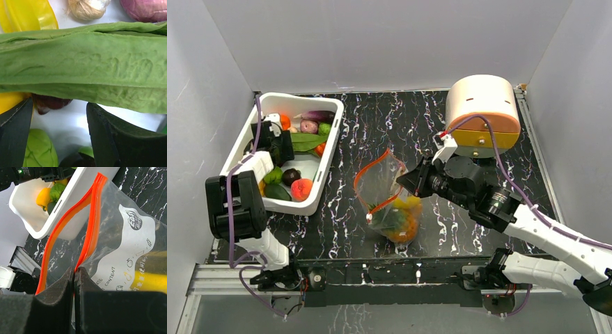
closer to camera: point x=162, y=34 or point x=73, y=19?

Point x=162, y=34.

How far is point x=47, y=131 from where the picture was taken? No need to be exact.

19 centimeters.

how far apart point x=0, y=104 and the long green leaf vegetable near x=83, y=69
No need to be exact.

8 centimeters.

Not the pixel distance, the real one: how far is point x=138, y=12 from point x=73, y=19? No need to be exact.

7 centimeters.

